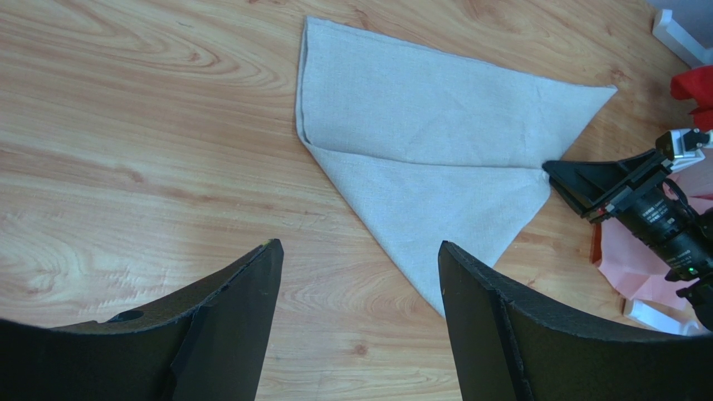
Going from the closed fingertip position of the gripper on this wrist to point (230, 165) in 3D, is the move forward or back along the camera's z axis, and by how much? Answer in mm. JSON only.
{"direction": "forward", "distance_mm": 177}

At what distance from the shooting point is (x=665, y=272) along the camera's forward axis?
1.764ft

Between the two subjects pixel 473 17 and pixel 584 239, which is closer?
pixel 473 17

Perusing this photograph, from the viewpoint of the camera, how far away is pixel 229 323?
0.091m

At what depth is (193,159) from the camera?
31.3cm

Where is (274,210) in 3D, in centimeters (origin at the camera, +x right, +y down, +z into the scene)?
(-8.3, 0.6, 34.4)

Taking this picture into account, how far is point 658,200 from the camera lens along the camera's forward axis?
42.2cm

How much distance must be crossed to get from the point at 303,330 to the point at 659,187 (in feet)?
1.453

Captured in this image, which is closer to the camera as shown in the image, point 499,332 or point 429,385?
point 499,332

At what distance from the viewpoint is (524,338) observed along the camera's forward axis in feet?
0.236

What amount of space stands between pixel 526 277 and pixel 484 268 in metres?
0.431

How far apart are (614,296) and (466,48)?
0.465 meters

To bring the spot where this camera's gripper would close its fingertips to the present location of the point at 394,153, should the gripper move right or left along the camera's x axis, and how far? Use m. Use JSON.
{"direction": "right", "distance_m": 0.037}

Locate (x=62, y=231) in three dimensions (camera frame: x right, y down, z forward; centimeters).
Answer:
(-23.0, 2.1, 27.4)

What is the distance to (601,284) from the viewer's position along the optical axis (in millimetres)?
570

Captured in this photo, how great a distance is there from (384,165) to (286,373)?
0.234m

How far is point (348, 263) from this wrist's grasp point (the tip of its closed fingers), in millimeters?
233

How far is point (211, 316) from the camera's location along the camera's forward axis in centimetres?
8.0

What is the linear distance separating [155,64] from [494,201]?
398 millimetres

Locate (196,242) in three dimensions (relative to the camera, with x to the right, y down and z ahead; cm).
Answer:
(-14.5, 3.4, 31.5)

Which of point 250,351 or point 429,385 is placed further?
point 429,385

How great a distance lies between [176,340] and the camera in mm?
66

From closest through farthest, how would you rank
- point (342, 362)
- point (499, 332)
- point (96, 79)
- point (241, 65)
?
point (499, 332) → point (96, 79) → point (241, 65) → point (342, 362)

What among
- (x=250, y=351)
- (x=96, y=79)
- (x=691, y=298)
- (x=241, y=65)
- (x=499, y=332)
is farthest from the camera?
(x=691, y=298)

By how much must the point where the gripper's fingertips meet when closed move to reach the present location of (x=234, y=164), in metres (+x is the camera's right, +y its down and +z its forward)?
(-0.115, -0.055, 0.179)

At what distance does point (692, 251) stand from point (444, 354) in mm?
305

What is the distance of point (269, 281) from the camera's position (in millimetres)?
128
